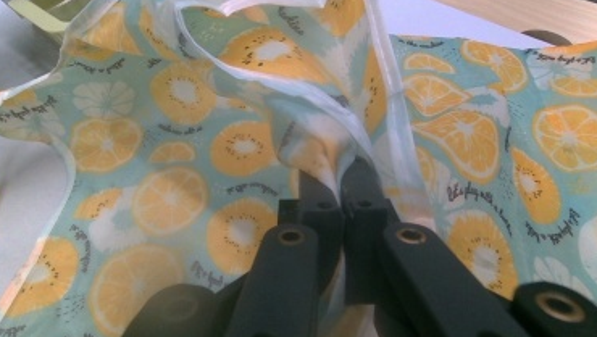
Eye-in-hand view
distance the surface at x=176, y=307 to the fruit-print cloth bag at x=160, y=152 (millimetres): 195
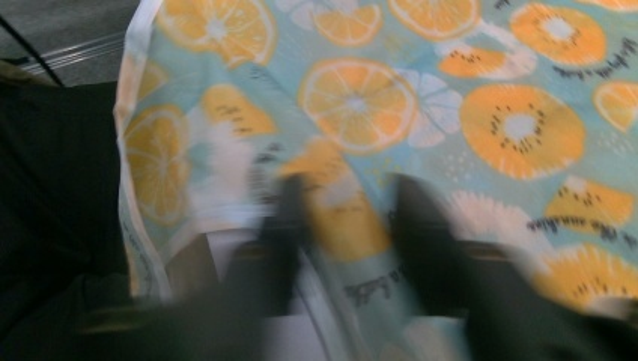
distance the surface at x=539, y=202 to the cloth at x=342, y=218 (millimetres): 57
